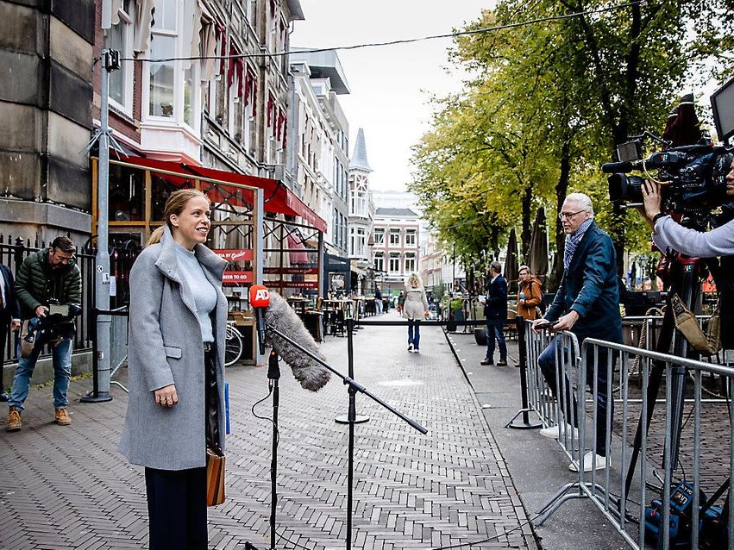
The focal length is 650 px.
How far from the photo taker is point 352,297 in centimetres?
3018

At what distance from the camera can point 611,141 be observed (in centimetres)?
1284

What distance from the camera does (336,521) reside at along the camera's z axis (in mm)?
4215

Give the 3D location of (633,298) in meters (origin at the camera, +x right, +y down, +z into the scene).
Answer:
(5.59, 0.50, 13.42)

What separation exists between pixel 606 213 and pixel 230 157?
11393 mm

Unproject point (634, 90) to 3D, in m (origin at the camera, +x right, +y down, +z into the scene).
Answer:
(5.11, -3.53, 12.22)

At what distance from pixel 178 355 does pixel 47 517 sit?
6.69 ft

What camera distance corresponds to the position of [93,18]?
11.1 meters

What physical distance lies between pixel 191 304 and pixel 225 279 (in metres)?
9.41

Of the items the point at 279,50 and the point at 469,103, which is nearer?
the point at 469,103

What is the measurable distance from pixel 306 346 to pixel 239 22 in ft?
63.3

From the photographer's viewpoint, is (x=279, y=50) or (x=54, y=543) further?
(x=279, y=50)

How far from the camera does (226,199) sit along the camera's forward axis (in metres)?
13.7

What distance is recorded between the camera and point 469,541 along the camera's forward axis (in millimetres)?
3840

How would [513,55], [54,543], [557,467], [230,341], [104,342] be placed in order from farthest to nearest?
[513,55]
[230,341]
[104,342]
[557,467]
[54,543]

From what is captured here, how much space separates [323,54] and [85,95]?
1381 inches

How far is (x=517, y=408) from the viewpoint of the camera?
777 cm

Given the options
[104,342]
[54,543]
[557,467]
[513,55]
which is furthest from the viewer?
[513,55]

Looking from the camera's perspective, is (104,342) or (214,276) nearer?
(214,276)

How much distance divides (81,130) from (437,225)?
24218 millimetres

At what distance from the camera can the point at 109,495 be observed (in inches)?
184

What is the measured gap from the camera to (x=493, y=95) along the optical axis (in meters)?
18.7

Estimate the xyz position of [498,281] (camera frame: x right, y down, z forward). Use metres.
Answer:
(2.68, 0.13, 13.19)
